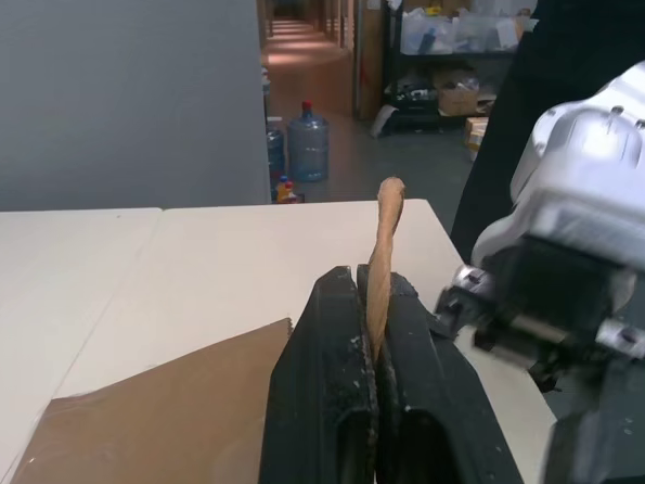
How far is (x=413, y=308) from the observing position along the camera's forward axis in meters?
0.073

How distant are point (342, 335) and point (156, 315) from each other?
39.3 cm

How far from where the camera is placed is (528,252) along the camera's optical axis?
0.153 metres

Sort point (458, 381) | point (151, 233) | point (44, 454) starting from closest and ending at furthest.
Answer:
point (458, 381) < point (44, 454) < point (151, 233)

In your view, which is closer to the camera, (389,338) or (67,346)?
(389,338)

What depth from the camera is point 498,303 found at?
0.155m

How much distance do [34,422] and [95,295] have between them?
0.502ft

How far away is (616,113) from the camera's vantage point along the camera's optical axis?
0.654 feet

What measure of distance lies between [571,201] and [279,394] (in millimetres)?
131

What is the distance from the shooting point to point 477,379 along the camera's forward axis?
0.207 ft

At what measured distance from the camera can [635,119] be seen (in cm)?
19.7

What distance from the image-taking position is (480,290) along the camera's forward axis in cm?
16.3

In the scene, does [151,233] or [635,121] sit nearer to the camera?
[635,121]

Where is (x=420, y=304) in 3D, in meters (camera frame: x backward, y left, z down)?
(-0.075, -0.017, 0.011)

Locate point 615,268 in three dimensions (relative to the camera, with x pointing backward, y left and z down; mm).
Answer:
(-147, -101, 9)

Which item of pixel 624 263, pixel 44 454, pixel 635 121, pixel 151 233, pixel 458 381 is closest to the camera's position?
pixel 458 381

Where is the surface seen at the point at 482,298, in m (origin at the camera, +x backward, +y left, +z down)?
(-0.162, -0.060, 0.022)

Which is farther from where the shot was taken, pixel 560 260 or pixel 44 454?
pixel 44 454

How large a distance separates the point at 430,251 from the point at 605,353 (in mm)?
360

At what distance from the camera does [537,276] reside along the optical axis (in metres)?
0.150

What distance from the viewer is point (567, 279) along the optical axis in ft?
0.485

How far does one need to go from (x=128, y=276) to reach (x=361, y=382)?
0.472m

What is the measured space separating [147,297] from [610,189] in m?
0.414
